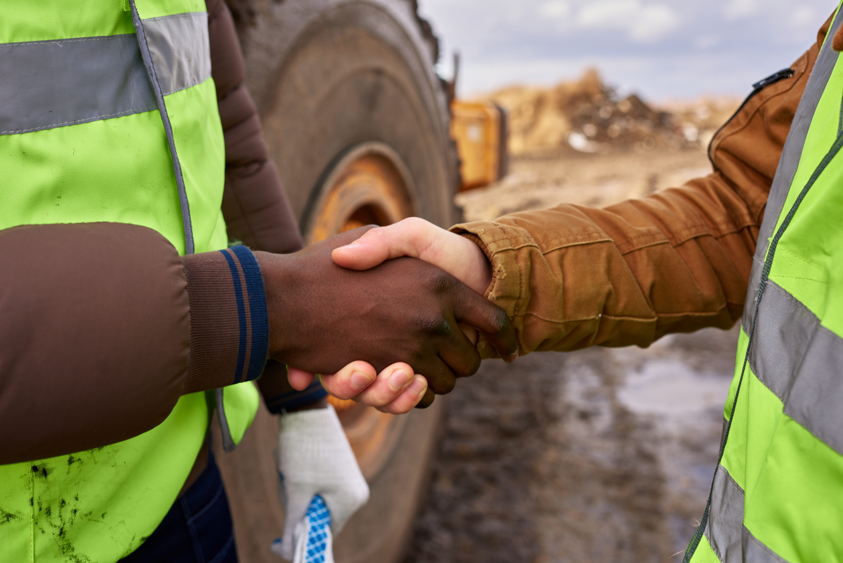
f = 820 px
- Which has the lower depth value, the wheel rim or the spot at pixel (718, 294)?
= spot at pixel (718, 294)
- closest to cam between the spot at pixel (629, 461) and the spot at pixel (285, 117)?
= spot at pixel (285, 117)
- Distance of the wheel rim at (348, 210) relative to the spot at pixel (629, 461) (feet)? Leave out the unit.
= 4
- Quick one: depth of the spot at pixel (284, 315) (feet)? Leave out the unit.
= 3
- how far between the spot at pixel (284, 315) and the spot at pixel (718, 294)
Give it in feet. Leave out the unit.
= 2
